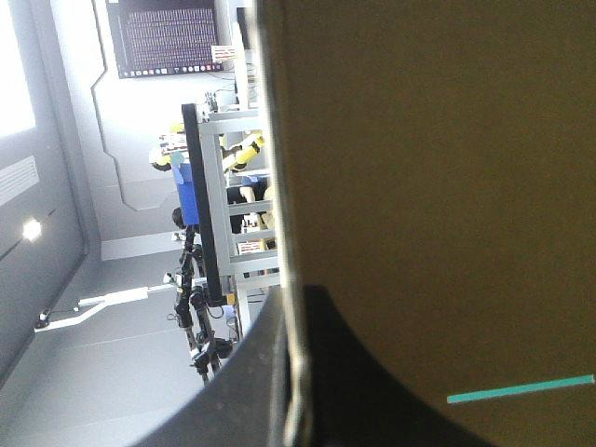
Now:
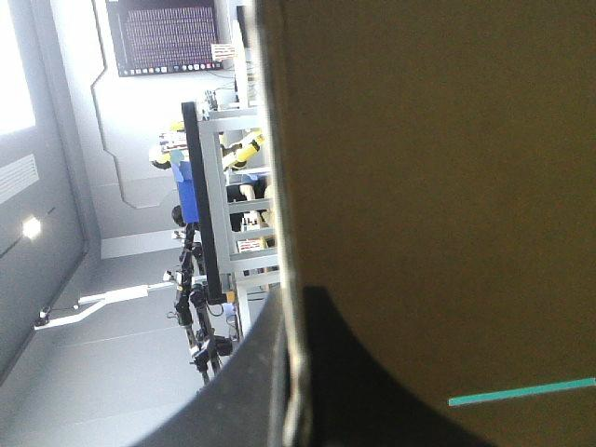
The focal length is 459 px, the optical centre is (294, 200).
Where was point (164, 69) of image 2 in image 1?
[164, 71]
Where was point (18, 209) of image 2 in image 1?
[18, 210]
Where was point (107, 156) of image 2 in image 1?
[107, 158]
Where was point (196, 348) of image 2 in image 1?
[196, 351]
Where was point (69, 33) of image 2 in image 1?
[69, 34]
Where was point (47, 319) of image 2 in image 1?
[48, 322]
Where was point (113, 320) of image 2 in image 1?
[113, 322]
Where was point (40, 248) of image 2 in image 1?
[40, 250]
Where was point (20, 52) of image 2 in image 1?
[20, 54]
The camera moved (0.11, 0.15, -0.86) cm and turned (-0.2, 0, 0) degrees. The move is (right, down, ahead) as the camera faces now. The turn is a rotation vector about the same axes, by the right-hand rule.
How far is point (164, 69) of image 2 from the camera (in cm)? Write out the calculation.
Match in image 1: (164, 71)
Lens distortion: small
Corrected for the turn = (164, 71) rotated by (0.2, 0, 0) degrees = (164, 69)
Shift in x = 164 − 164 = 0 px, too small to triangulate
Depth ≈ 479.3 cm
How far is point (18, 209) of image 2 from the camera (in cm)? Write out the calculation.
Match in image 1: (18, 210)
Lens distortion: small
Corrected for the turn = (18, 210) rotated by (0.2, 0, 0) degrees = (18, 208)
Shift in y = 208 − 209 = -1 px, too small to triangulate
Depth ≈ 400.0 cm
